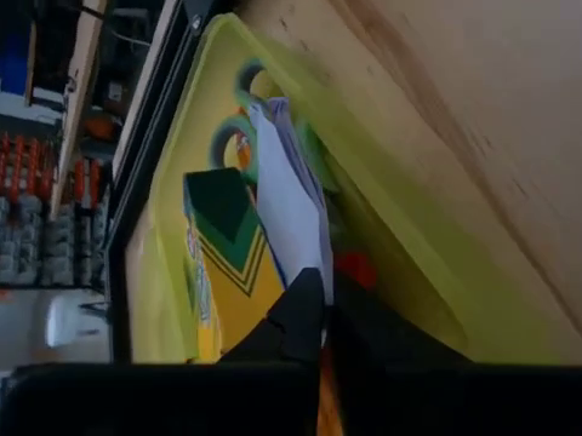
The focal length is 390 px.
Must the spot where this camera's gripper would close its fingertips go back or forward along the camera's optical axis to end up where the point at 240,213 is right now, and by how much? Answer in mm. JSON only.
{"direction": "forward", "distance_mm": 45}

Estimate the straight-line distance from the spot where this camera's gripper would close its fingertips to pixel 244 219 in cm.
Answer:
5.5

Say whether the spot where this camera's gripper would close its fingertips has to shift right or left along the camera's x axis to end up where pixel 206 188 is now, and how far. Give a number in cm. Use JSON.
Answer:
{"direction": "left", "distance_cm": 4.6}

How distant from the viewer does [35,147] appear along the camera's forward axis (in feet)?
11.80

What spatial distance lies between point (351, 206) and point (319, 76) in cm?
7.8

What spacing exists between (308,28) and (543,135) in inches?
5.34

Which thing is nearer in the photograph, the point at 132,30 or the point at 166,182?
the point at 166,182

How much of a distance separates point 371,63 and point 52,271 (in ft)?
12.34

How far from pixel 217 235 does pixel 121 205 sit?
0.35m

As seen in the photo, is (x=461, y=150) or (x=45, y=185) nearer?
(x=461, y=150)

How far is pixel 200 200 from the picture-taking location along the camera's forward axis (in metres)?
0.16

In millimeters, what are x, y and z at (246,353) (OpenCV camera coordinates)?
(-7, 21, 61)

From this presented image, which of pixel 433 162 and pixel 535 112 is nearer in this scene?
pixel 535 112

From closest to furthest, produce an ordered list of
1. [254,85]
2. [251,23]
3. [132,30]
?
[254,85], [251,23], [132,30]

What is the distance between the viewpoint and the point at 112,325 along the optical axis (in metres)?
0.43

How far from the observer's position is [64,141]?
83.62 inches

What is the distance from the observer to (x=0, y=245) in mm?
3146

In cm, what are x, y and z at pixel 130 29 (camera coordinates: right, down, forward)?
(-123.7, -145.2, 301.8)

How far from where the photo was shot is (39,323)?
3209mm

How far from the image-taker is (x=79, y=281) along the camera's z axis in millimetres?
3401

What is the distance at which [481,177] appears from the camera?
0.12 meters

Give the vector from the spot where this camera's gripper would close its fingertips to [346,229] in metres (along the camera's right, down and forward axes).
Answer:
(0.010, -0.016, 0.035)

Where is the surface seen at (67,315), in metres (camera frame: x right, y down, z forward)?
(-1.725, 0.753, 3.002)

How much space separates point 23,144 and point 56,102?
0.59 meters

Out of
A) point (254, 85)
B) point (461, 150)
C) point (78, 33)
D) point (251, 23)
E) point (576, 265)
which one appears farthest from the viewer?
point (78, 33)

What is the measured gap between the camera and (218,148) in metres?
0.21

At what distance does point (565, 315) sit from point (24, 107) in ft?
14.41
